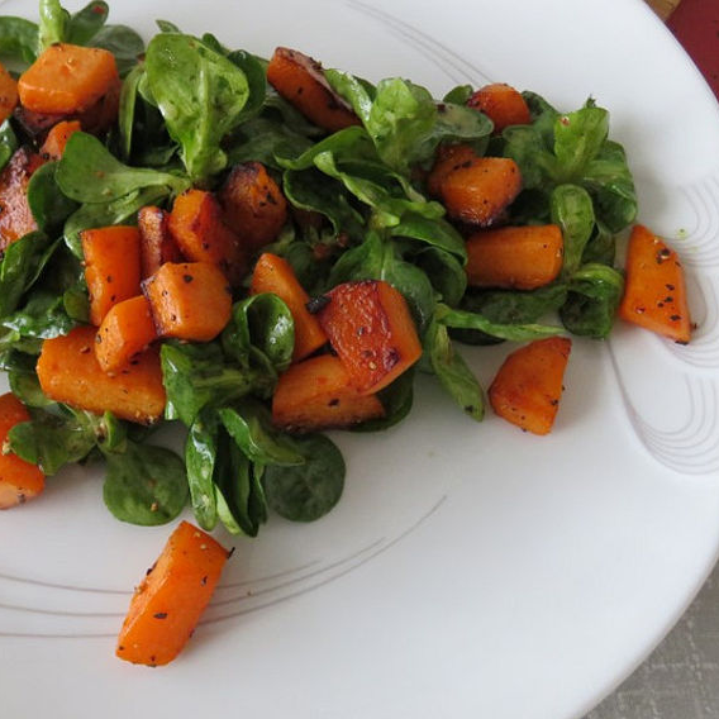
Question: How far do you reckon pixel <457, 71> is from the roasted sweet potato cube at <171, 598>? Report lengths in inches.
Answer: 6.6 inches.

Question: Next, the distance between pixel <450, 142> and the salad greens pile at <123, 177>. Report lengths in inches.
Answer: 3.1 inches.

Question: depth of the roasted sweet potato cube at <171, 598>
Report lengths in inches.
Answer: 13.3 inches.

Question: Estimate how far from the lens the salad greens pile at <123, 177> is. Report lengths in inches.
Answer: 14.6 inches.

Question: Distance of pixel <498, 362> from the lens? Report lengths in inches.
Answer: 14.8 inches.

